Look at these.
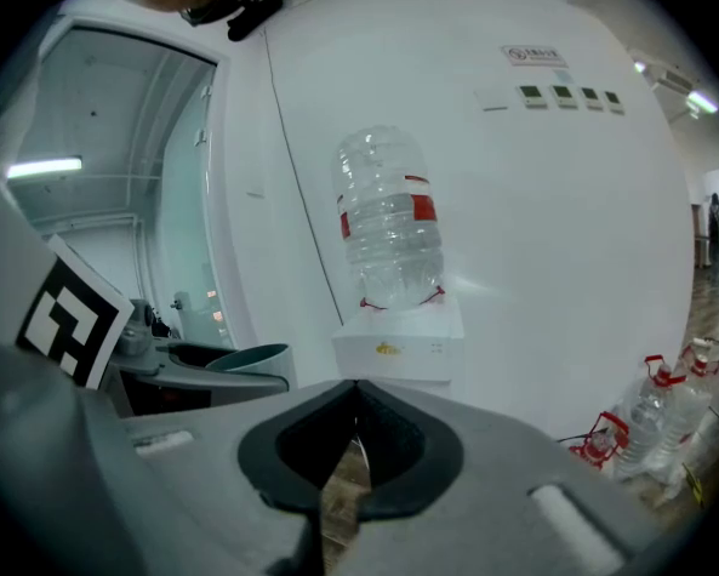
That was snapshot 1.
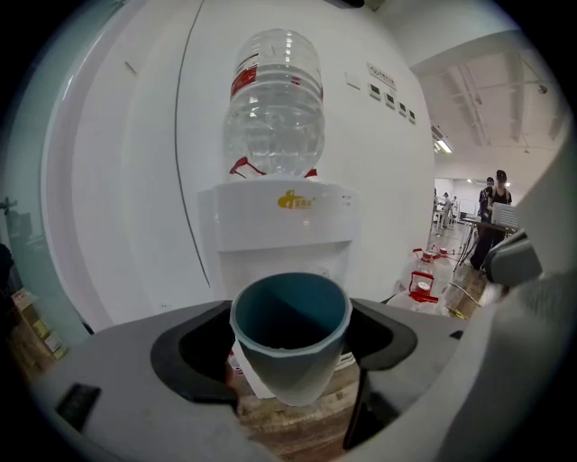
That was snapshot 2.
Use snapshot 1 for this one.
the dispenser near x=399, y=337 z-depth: 357 mm
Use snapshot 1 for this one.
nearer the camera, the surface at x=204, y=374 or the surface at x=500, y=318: the surface at x=204, y=374
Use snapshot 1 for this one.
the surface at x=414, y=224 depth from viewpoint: 361 mm
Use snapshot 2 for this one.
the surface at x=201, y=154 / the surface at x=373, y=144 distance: 768 mm
